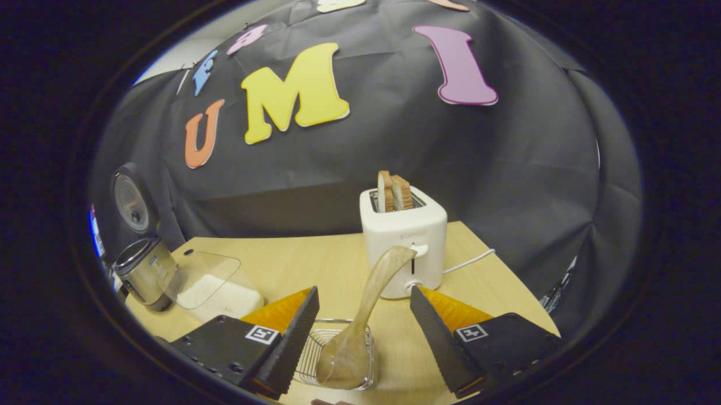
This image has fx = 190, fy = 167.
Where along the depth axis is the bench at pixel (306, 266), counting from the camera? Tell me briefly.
Looks like 414 millimetres.
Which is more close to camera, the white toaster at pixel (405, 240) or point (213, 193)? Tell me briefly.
The white toaster at pixel (405, 240) is the nearer one.
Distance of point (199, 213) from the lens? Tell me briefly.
Around 659 millimetres.
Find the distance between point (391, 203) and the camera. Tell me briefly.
It's roughly 319 millimetres from the lens.
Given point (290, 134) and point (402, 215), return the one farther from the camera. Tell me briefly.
I think point (290, 134).
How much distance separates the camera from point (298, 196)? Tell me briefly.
Approximately 522 millimetres.
